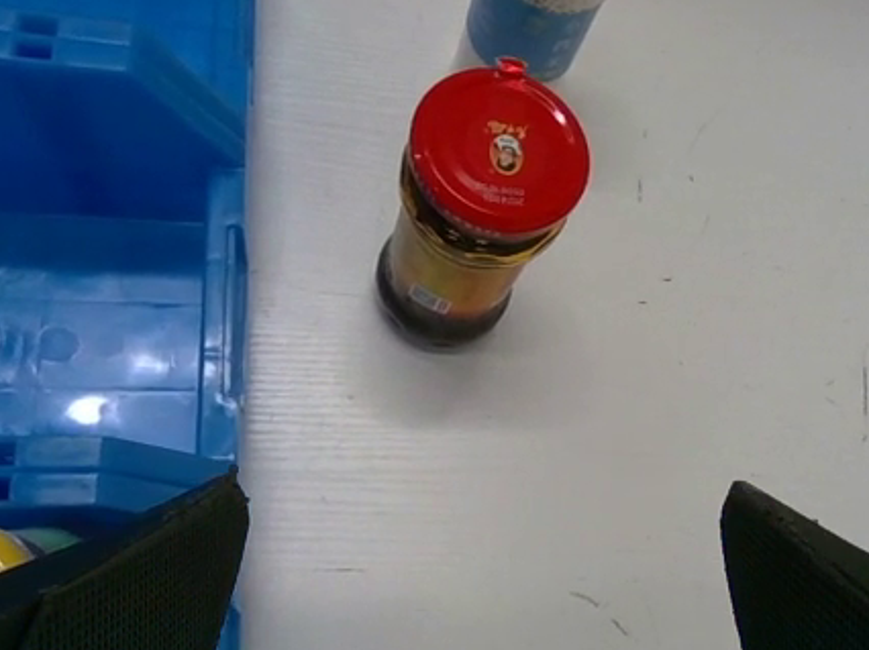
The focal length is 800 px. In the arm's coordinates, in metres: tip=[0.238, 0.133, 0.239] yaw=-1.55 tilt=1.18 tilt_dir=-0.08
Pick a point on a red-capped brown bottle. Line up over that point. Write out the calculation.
Red-capped brown bottle: pixel (474, 206)
Going straight down, the gripper lands at: (380, 583)
Error right in the picture ~ 0.014 m
Error up in the picture ~ 0.118 m
Picture right, in the arm's axes = (cos(yaw), sin(yaw)) = (cos(-1.55), sin(-1.55)) = (0.021, -1.000)
Picture up, in the arm's axes = (-sin(yaw), cos(yaw)) = (1.000, 0.021)
Move = error right * picture right + error up * picture up = 0.014 * (0.021, -1.000) + 0.118 * (1.000, 0.021) = (0.118, -0.012) m
Goal = tip + move = (0.238, 0.133) + (0.118, -0.012) = (0.356, 0.121) m
Length of the move = sqrt(0.118**2 + (-0.012)**2) = 0.119 m
Lined up to begin with (within 0.02 m)? 0.119 >= 0.02, so no
